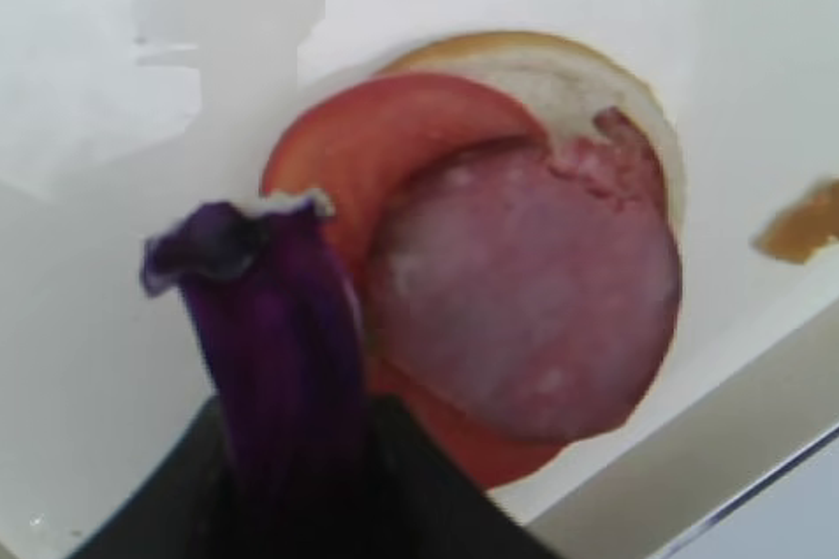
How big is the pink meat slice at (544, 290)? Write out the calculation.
True span ≈ 6.0 cm
Opposite edges: (366, 290), (679, 290)
Span in pixels = 679 − 366 = 313 px
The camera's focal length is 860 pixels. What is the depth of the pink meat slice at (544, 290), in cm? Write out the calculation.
Distance = focal length × true span / span in pixels = 860 × 6.0 / 313 = 16.5 cm
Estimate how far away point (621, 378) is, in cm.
17.0
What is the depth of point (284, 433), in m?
0.100
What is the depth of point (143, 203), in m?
0.192
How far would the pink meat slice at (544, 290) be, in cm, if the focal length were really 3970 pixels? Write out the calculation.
Distance = focal length × true span / span in pixels = 3970 × 6.0 / 313 = 76.1 cm
